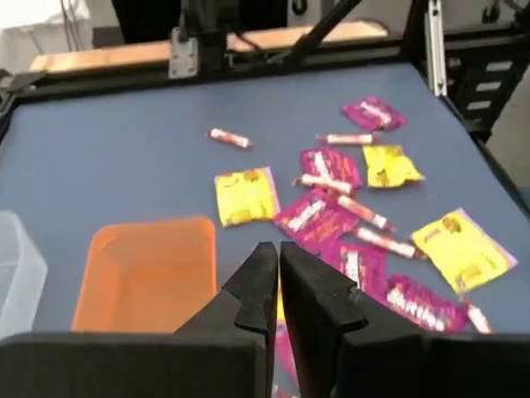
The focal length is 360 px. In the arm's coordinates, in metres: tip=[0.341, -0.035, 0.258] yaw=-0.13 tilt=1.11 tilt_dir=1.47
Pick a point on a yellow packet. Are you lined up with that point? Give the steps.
Yellow packet: at (391, 167)
Going straight down, the gripper lands: below the image
Gap right in the image ≈ 0.166 m
Gap up in the image ≈ 0.294 m
Image right, in the arm's axes = (cos(yaw), sin(yaw)) = (cos(-0.13), sin(-0.13)) = (0.992, -0.130)
Image up, in the arm's axes = (-sin(yaw), cos(yaw)) = (0.130, 0.992)
Move = gap right × image right + gap up × image up = 0.166 × (0.992, -0.130) + 0.294 × (0.130, 0.992) = (0.203, 0.270) m
Target = tip + move = (0.341, -0.035) + (0.203, 0.270) = (0.544, 0.235) m
Distance to move = √(0.203² + 0.270²) = 0.338 m
Lined up (within 0.02 m)? 0.338 ≥ 0.02, so no
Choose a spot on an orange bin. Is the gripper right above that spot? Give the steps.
Orange bin: at (148, 286)
Going straight down, the gripper lands: below the image
Gap right in the image ≈ -0.135 m
Gap up in the image ≈ 0.145 m
Image right, in the arm's axes = (cos(yaw), sin(yaw)) = (cos(-0.13), sin(-0.13)) = (0.992, -0.130)
Image up, in the arm's axes = (-sin(yaw), cos(yaw)) = (0.130, 0.992)
Move = gap right × image right + gap up × image up = -0.135 × (0.992, -0.130) + 0.145 × (0.130, 0.992) = (-0.115, 0.161) m
Target = tip + move = (0.341, -0.035) + (-0.115, 0.161) = (0.226, 0.126) m
Distance to move = √((-0.115)² + 0.161²) = 0.198 m
Lined up (within 0.02 m)? 0.198 ≥ 0.02, so no
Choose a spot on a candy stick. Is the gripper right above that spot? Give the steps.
Candy stick: at (367, 215)
Going straight down, the gripper lands: below the image
Gap right in the image ≈ 0.121 m
Gap up in the image ≈ 0.226 m
Image right, in the arm's axes = (cos(yaw), sin(yaw)) = (cos(-0.13), sin(-0.13)) = (0.992, -0.130)
Image up, in the arm's axes = (-sin(yaw), cos(yaw)) = (0.130, 0.992)
Move = gap right × image right + gap up × image up = 0.121 × (0.992, -0.130) + 0.226 × (0.130, 0.992) = (0.149, 0.208) m
Target = tip + move = (0.341, -0.035) + (0.149, 0.208) = (0.490, 0.173) m
Distance to move = √(0.149² + 0.208²) = 0.256 m
Lined up (within 0.02 m)? 0.256 ≥ 0.02, so no
